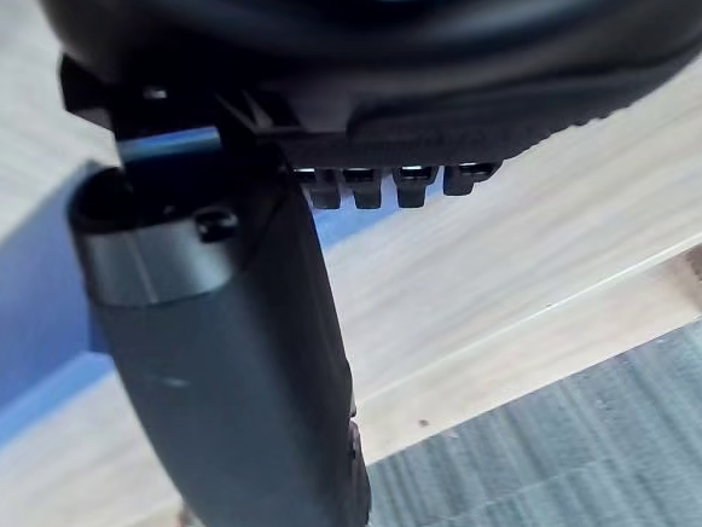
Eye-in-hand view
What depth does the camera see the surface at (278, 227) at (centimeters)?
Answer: Estimated at 5.5 centimeters.
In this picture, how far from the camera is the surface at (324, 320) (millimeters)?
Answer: 68 millimeters.
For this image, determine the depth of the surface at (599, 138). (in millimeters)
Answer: Close to 175 millimeters.
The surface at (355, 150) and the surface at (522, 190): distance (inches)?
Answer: Best guess: 5.8 inches.
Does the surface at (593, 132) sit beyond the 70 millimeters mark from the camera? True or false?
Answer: True.
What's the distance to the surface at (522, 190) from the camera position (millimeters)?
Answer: 185 millimeters or so.
